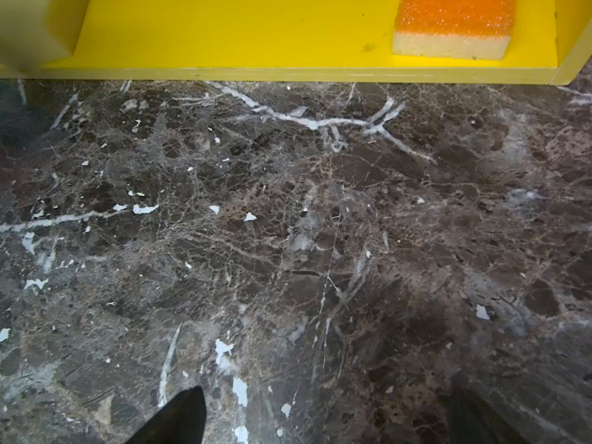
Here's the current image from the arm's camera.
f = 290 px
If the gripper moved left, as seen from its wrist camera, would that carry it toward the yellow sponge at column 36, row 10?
yes

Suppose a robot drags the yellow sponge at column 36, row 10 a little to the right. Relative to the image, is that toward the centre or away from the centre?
toward the centre

